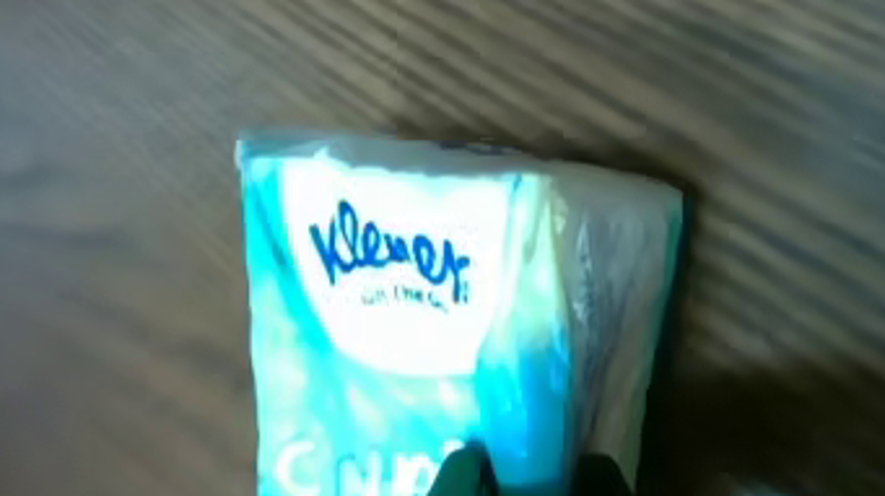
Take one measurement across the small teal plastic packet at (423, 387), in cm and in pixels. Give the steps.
True span ≈ 4.9 cm
Edges: (259, 396), (647, 377)
Span in pixels = √((647 − 259)² + (396 − 377)²) = 388 px
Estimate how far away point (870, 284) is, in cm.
8.9
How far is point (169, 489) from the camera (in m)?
0.18
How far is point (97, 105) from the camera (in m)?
0.17
